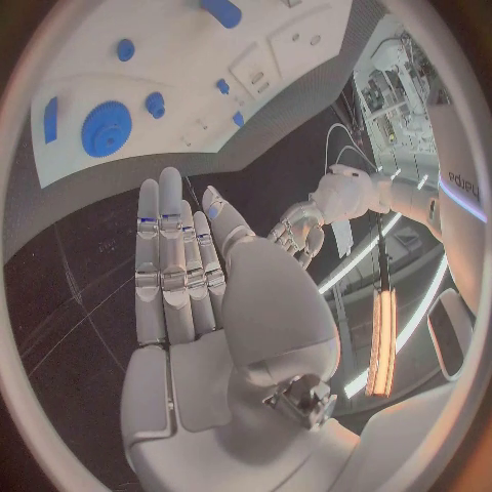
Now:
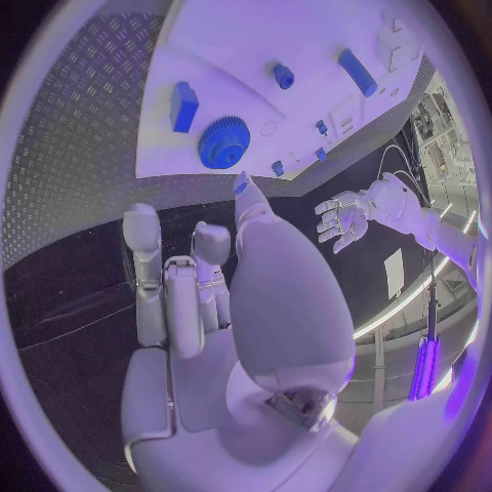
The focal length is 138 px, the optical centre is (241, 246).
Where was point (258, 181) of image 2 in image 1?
[172, 159]
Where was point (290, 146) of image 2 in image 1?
[193, 114]
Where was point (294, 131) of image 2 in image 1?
[190, 97]
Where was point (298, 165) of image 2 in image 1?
[216, 135]
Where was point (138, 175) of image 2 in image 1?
[41, 185]
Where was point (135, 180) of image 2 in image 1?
[41, 190]
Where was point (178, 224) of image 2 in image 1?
[116, 222]
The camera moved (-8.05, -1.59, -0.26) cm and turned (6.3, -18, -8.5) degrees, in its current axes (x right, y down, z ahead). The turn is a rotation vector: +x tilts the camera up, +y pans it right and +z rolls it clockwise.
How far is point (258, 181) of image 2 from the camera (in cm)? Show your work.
Match in image 1: (172, 159)
Lens distortion: too large to triangulate
Depth by eye ~ 31.1 cm
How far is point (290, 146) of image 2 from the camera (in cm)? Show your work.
Match in image 1: (193, 114)
Lens distortion: too large to triangulate
Depth by eye ~ 21.4 cm
